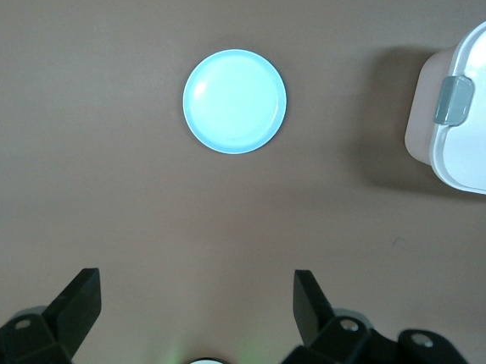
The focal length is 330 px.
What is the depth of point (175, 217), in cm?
65.6
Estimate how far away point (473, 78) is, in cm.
43.2
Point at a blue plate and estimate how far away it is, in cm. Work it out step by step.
Location: (234, 97)
Opposite edges: (198, 138), (271, 65)
Span in the image = √((271 - 198)² + (138 - 65)²) = 103 px
True span ≈ 18.5 cm
Depth = focal length × true span / span in the image = 330 × 18.5 / 103 = 59.3 cm
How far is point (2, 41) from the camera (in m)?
0.616
